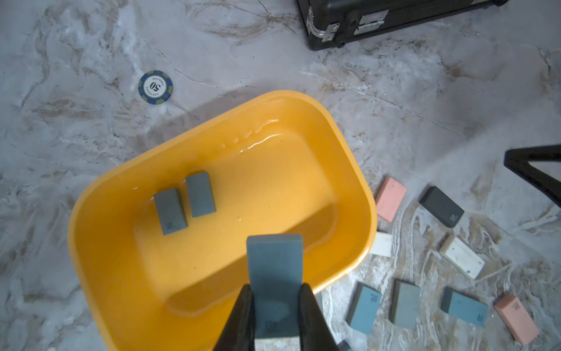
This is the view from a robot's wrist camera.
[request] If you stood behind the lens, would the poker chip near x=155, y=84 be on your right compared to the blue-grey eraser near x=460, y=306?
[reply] no
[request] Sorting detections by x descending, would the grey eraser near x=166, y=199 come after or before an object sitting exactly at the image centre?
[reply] after
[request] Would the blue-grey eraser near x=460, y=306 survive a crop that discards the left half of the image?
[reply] yes
